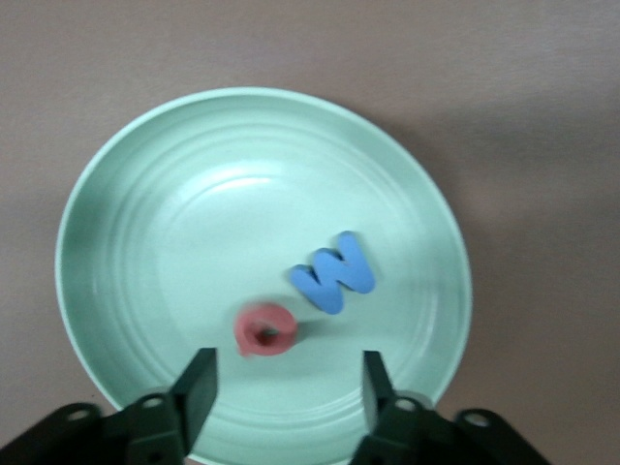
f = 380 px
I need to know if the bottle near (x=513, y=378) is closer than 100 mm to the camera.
not visible
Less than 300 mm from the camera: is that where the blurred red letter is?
yes
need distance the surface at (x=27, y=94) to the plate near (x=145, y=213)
roughly 83 mm
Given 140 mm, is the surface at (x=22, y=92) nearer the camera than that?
no
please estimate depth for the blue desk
blue desk not found
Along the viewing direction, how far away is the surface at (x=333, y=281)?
roughly 188 mm
